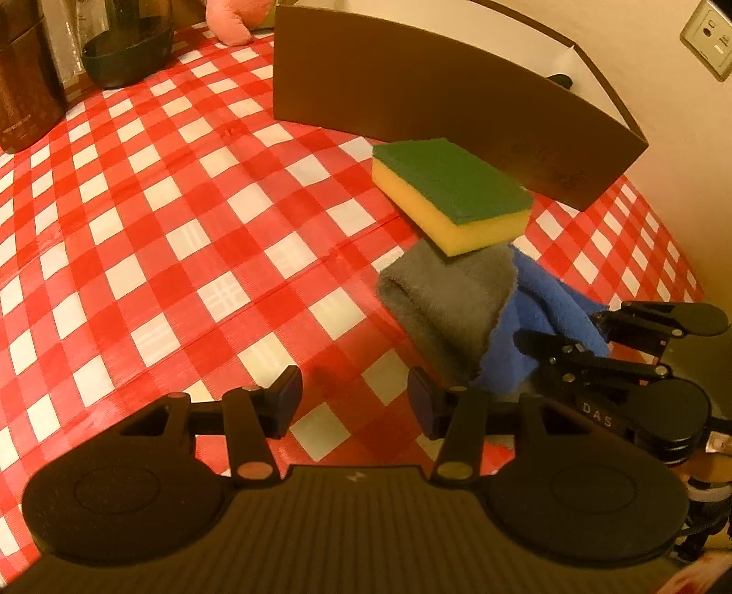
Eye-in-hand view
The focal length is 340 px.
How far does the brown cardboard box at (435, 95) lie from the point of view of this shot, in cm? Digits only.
23.5
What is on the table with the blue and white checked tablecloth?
The checked tablecloth is red and white, not blue and white, and it has a sponge, cloths and a box on it.
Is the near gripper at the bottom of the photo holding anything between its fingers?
No, its fingers are empty.
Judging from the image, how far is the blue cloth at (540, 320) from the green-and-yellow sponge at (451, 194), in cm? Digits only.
9.8
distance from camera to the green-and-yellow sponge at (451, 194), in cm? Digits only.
20.3
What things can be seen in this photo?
There is a sponge, a grey cloth, a blue cloth, an open brown box, part of a pink soft object, some containers, a checked tablecloth, a wall outlet and black robot grippers.
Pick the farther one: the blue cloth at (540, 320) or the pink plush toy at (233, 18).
pink plush toy
